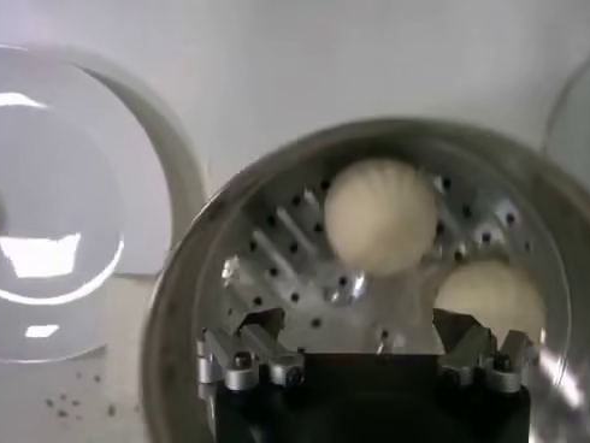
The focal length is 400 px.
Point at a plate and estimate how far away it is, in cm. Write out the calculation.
Location: (53, 153)
Opposite edges: (61, 63), (61, 358)
Apparent span = 358 − 63 = 295 px
Actual span ≈ 31.3 cm
Distance from the camera = focal length × actual span / apparent span = 400 × 31.3 / 295 = 42.4 cm
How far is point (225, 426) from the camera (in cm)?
13.2
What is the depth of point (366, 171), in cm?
25.2
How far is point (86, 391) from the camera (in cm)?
45.0
